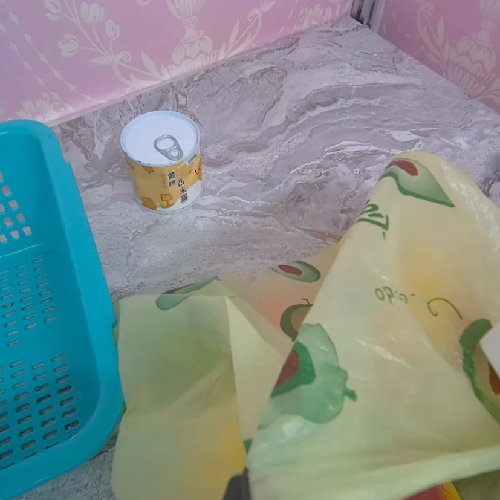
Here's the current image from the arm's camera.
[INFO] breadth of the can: 6.7 cm
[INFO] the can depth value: 39.3 cm
